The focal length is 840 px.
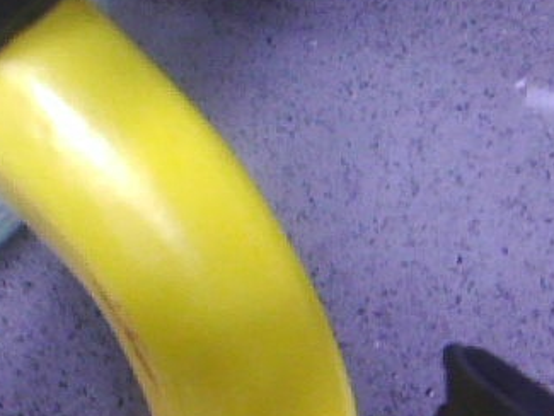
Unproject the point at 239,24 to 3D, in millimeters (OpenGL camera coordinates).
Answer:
(-15, 71, -327)

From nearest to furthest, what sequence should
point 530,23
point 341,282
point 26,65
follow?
point 26,65 < point 341,282 < point 530,23

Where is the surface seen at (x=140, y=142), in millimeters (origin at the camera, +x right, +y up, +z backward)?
(-21, 10, -126)

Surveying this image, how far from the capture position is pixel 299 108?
0.308 metres

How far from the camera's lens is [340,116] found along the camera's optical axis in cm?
30.7

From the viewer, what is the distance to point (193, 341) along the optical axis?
133 millimetres

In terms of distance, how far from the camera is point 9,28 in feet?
0.378

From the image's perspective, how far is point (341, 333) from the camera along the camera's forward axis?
0.268 metres

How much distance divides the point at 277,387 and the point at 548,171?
0.191 meters

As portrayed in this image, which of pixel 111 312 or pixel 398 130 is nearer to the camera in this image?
pixel 111 312

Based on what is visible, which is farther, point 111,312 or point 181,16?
point 181,16

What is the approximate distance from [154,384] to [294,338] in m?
0.025

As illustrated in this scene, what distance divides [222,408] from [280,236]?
0.098 ft

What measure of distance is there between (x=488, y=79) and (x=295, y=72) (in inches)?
2.73

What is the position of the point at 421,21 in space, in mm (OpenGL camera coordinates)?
(55, 71, -328)

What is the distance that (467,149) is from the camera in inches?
11.88

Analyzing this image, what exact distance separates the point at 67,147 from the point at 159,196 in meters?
0.016

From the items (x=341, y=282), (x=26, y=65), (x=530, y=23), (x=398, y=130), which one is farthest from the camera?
(x=530, y=23)

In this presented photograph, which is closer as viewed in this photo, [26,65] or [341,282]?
[26,65]

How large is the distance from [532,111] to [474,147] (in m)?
0.026

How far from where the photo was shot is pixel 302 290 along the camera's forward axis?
0.140 m

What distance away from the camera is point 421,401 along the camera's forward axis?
0.850 ft

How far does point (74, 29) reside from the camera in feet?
0.409
